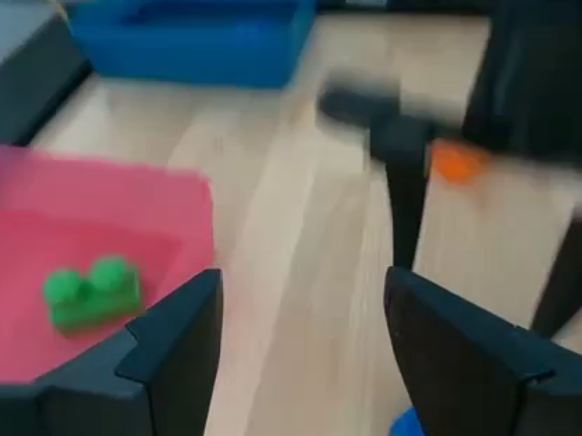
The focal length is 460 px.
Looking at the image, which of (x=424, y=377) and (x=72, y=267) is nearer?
(x=424, y=377)

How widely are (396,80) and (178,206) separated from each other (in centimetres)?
27.8

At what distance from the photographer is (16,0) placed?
2696mm

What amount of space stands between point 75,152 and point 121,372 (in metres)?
0.442

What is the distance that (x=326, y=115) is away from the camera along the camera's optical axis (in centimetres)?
21.1

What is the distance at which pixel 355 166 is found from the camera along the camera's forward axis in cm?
40.7

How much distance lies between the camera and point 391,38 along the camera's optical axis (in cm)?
54.1

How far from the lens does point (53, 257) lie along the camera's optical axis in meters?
0.361

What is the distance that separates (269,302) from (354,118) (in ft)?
0.541

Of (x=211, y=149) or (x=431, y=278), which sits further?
(x=211, y=149)

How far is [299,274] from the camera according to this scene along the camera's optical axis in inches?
13.32

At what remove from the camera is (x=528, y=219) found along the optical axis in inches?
14.12

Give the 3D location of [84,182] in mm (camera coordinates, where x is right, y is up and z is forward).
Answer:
(-165, 28, 351)

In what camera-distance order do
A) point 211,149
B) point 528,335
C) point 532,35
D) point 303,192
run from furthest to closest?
point 211,149
point 303,192
point 532,35
point 528,335

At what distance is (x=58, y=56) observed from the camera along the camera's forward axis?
0.534 m

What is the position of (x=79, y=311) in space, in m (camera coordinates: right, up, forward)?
(-0.146, -0.065, 0.304)

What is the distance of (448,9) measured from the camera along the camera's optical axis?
1.826ft

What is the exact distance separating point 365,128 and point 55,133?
0.391 m

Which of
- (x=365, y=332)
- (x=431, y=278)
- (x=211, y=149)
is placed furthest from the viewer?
(x=211, y=149)

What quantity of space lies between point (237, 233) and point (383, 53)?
0.955ft

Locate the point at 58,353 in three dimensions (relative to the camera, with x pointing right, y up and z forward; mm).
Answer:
(-163, -95, 307)

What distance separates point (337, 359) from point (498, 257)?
0.466 ft

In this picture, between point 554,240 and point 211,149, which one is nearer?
point 554,240
